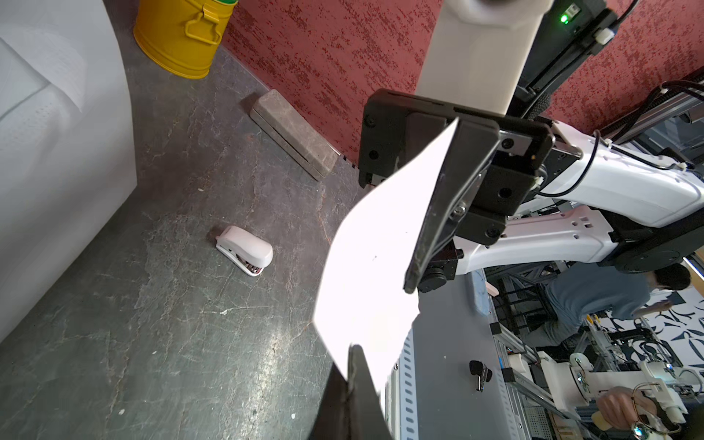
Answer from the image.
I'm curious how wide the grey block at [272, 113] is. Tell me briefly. Around 6.6 cm across.
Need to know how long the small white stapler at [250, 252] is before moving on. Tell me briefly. I'd guess 6.0 cm.
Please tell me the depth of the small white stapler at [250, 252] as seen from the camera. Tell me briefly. I'd say 27.4 cm.
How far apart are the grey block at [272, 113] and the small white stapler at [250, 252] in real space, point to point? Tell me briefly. Around 23.8 cm.
